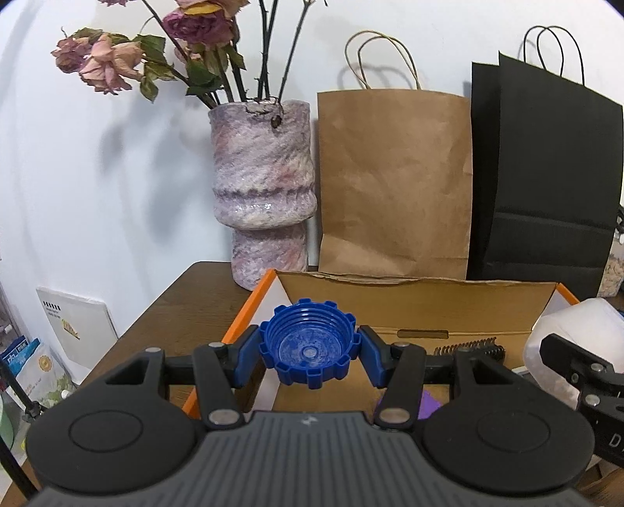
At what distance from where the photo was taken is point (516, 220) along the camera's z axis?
0.289 meters

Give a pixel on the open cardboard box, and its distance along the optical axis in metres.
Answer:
(410, 308), 0.286 metres

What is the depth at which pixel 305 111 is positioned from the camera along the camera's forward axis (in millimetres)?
309

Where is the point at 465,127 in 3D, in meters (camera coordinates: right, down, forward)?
(0.201, -0.172, 0.308)

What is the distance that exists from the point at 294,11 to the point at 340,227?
1.118ft

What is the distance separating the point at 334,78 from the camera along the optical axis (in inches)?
14.00

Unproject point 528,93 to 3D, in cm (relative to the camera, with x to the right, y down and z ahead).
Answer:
(26.2, -20.0, 23.0)

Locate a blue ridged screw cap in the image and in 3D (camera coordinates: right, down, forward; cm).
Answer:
(308, 343), at (-0.1, 4.2, 14.5)

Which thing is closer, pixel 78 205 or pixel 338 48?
pixel 338 48

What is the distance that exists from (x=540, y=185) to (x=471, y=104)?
0.147 metres

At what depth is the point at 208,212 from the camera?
1.552 feet

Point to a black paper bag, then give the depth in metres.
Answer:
(546, 187), 0.266 metres

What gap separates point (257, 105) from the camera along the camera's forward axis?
27.1cm

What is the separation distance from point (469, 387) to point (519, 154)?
1.058 ft

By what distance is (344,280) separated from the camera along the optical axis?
284 millimetres

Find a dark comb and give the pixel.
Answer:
(494,351)

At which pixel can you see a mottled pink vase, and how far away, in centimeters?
(263, 187), 30.8 centimeters

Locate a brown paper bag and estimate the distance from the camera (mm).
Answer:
(394, 183), 344 mm

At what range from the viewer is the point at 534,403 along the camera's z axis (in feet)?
0.169

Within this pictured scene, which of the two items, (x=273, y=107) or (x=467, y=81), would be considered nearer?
(x=273, y=107)

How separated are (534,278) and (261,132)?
0.392 meters

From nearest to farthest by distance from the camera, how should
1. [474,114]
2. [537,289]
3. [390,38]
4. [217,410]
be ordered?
[217,410]
[537,289]
[390,38]
[474,114]

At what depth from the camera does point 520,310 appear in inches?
10.37
